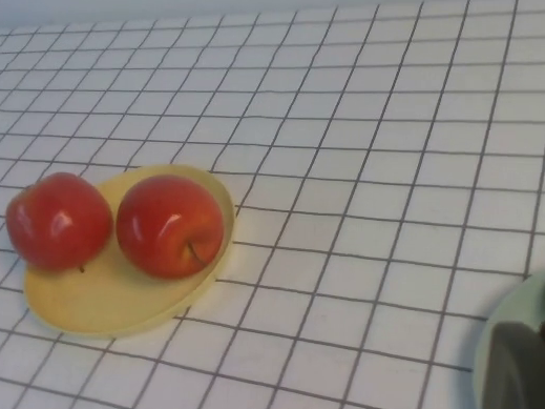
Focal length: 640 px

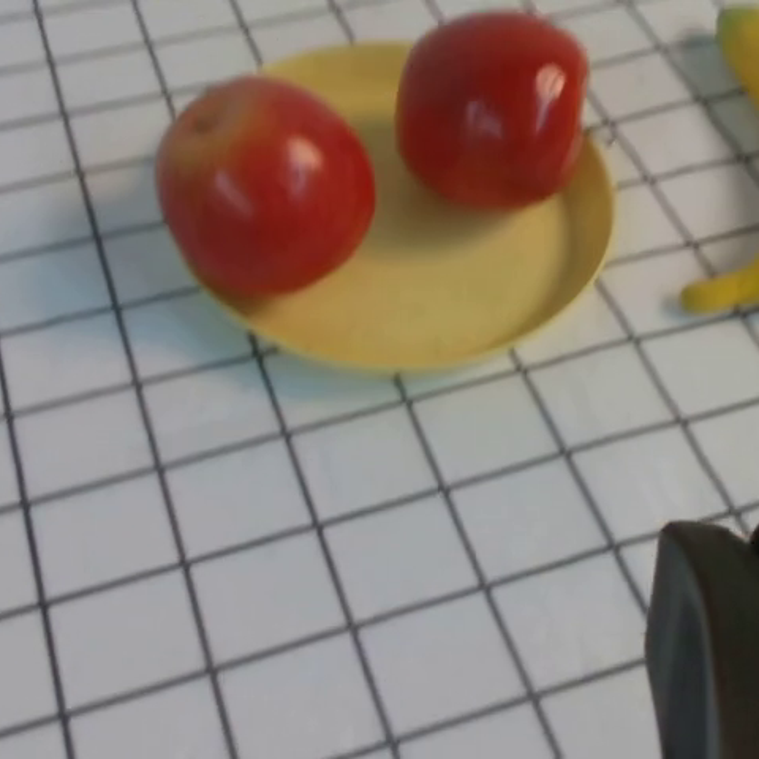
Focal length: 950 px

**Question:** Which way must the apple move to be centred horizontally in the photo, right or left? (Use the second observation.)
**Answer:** Right.

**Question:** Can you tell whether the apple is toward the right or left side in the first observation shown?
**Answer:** Left.

